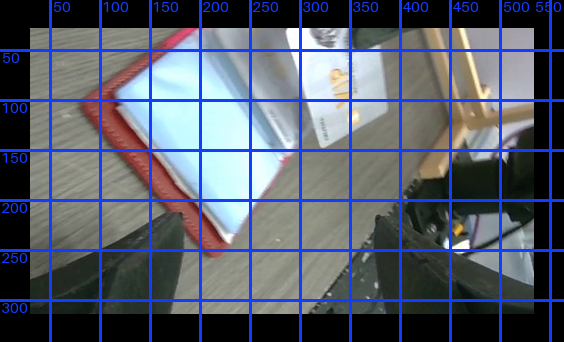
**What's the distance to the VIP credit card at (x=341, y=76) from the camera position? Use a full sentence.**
In camera coordinates, the VIP credit card at (x=341, y=76) has a depth of 23.6 cm.

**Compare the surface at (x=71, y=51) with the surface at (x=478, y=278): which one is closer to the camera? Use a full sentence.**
For the surface at (x=71, y=51) versus the surface at (x=478, y=278), closer to the camera is the surface at (x=478, y=278).

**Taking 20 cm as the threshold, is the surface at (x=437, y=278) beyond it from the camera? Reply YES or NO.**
NO

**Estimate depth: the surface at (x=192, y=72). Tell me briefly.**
The depth of the surface at (x=192, y=72) is 21.5 cm.

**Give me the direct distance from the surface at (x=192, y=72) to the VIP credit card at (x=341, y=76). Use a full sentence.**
The surface at (x=192, y=72) and the VIP credit card at (x=341, y=76) are 8.6 cm apart.

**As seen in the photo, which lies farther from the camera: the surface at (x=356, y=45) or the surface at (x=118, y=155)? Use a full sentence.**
Given the surface at (x=356, y=45) and the surface at (x=118, y=155), the farther one from the lens is the surface at (x=356, y=45).

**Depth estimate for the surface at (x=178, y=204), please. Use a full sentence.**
The surface at (x=178, y=204) has a depth from the camera of 20.4 cm.

